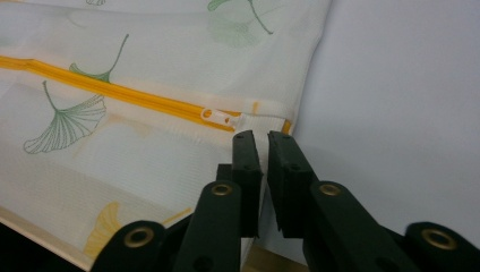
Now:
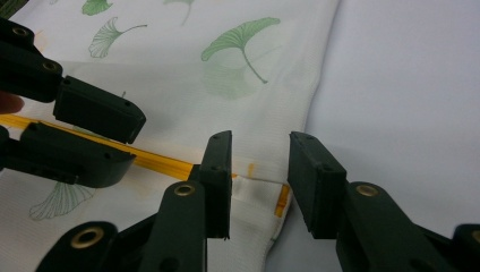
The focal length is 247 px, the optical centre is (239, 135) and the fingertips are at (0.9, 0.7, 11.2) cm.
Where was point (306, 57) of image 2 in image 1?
[311, 12]
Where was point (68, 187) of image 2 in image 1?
[65, 124]
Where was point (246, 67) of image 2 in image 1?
[253, 18]
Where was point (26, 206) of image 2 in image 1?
[20, 141]
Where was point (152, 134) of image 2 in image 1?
[154, 76]
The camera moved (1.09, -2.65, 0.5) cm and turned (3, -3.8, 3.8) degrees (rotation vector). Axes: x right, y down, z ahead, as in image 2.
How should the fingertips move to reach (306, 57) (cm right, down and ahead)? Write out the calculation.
In image 1: (311, 12)
Lens distortion: small
Corrected for the turn = (311, 12) rotated by (-3, 3.8, -3.8) degrees = (319, 20)
Shift in y = 20 - 57 = -37 px
Pixels from centre = 20 - 135 = -115 px
Depth = (focal length * move down - pixels from centre * move ahead) / shift = (247 * (-2.65) - (-115) * 0.5) / (-37) = (-654.55 - (-57.5)) / (-37) = -597.05 / (-37) = 16.1 cm
Right of the camera = (x - centre x) * depth / focal length = (306 - 239) * 16.1 / 247 = 4.4 cm
Down from the camera = (y - centre y) * depth / focal length = (57 - 135) * 16.1 / 247 = -5.1 cm
Offset = (right, down, depth) - fingertips = (4.4, -5.1, 16.1) - (0.9, 0.7, 11.2) = (3.5, -5.8, 4.9) cm
Would the fingertips close on that exact spot? no
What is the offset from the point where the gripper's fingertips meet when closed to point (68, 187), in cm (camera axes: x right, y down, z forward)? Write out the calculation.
In image 1: (65, 124)
Lens distortion: small
Corrected for the turn = (65, 124) rotated by (-3, 3.8, -3.8) degrees = (88, 148)
Shift in y = 148 - 187 = -39 px
Pixels from centre = 148 - 135 = 13 px
Depth = (focal length * move down - pixels from centre * move ahead) / shift = (247 * (-2.65) - 13 * 0.5) / (-39) = (-654.55 - 6.5) / (-39) = -661.05 / (-39) = 16.9 cm
Right of the camera = (x - centre x) * depth / focal length = (68 - 239) * 16.9 / 247 = -11.7 cm
Down from the camera = (y - centre y) * depth / focal length = (187 - 135) * 16.9 / 247 = 3.6 cm
Offset = (right, down, depth) - fingertips = (-11.7, 3.6, 16.9) - (0.9, 0.7, 11.2) = (-12.6, 2.9, 5.7) cm
Would the fingertips close on that exact spot? no
